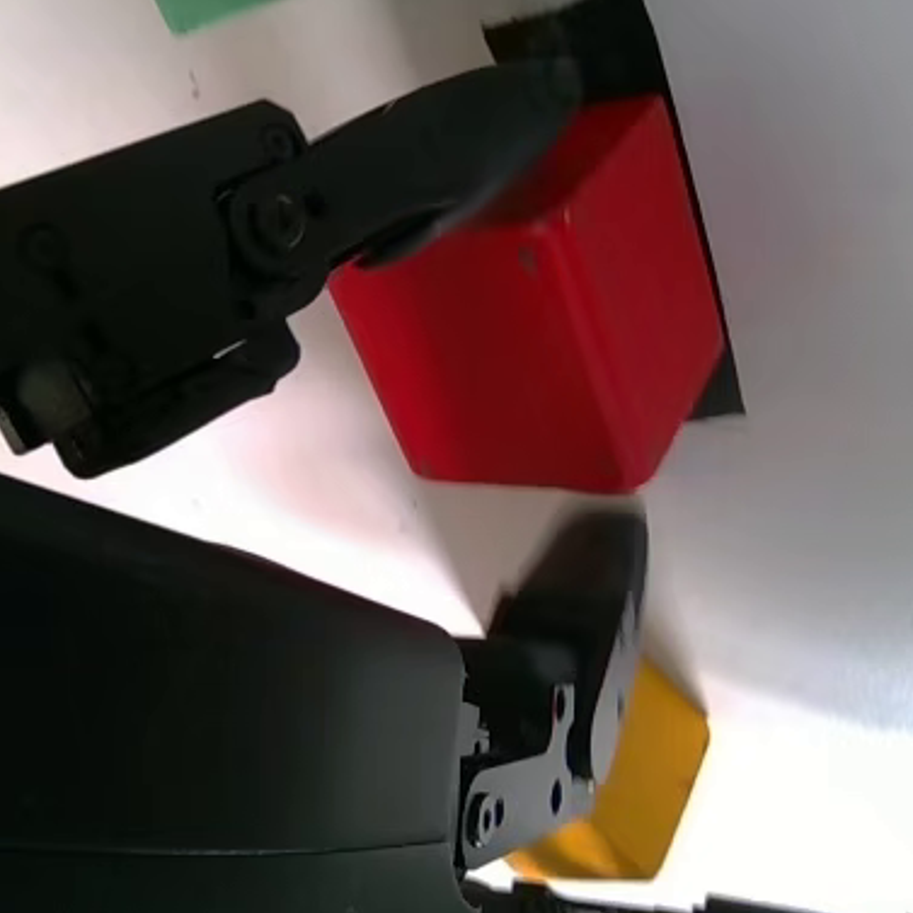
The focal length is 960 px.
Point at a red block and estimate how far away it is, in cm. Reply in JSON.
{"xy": [538, 349], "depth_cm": 14.1}
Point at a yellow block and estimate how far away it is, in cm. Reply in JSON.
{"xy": [618, 843], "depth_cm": 21.5}
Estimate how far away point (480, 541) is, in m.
0.26
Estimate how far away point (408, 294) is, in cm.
14.4
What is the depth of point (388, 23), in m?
0.18
